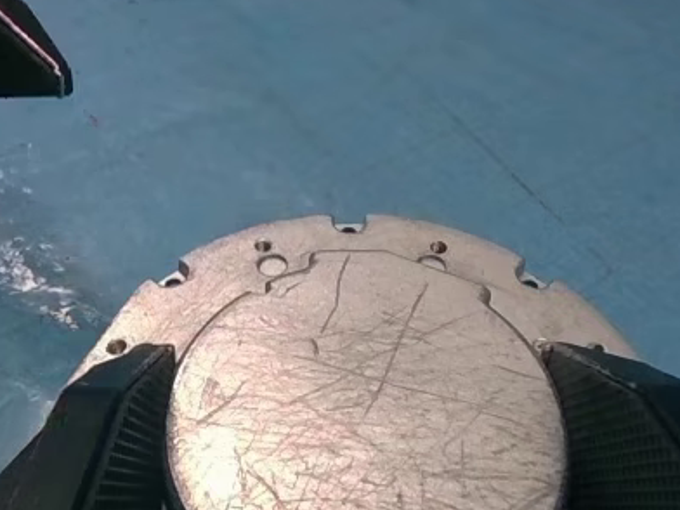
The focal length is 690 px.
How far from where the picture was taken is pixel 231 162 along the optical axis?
0.21 meters

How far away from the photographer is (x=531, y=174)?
21.2 cm

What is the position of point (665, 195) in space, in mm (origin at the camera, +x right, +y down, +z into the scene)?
(93, -17, 207)

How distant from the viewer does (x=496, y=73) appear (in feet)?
0.83

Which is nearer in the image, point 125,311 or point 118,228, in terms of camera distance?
point 125,311

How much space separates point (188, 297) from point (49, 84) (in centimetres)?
5.0

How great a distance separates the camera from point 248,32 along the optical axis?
26.7 centimetres

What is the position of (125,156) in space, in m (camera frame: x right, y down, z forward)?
(-0.065, -0.030, 0.206)

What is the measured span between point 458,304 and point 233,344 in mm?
35

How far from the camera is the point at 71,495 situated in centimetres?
6.5

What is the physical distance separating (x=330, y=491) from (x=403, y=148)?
0.15 meters

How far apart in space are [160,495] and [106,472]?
0.055ft

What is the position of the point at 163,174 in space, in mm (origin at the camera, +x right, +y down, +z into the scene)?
(-52, -24, 201)

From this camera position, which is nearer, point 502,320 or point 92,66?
point 502,320

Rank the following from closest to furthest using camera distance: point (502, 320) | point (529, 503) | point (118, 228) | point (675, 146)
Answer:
point (529, 503) < point (502, 320) < point (118, 228) < point (675, 146)

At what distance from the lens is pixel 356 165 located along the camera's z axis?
210mm

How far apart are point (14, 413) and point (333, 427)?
0.281 ft

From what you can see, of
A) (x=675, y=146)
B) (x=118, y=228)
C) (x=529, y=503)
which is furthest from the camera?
(x=675, y=146)

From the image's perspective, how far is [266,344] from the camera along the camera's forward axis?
3.97 inches

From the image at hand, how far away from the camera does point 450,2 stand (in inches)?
11.55

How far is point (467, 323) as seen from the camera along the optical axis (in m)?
0.10

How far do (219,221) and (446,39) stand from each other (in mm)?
132

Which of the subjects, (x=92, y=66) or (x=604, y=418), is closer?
(x=604, y=418)
